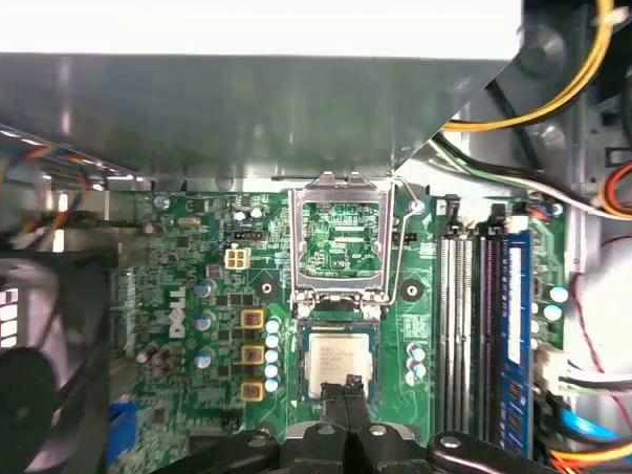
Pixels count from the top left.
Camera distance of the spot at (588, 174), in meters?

0.219 metres.

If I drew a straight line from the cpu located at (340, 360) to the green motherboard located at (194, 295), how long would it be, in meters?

0.082 metres.

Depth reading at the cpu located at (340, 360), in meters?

0.208 metres.

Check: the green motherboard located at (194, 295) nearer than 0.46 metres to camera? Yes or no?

Yes.

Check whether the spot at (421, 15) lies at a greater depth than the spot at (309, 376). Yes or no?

No.

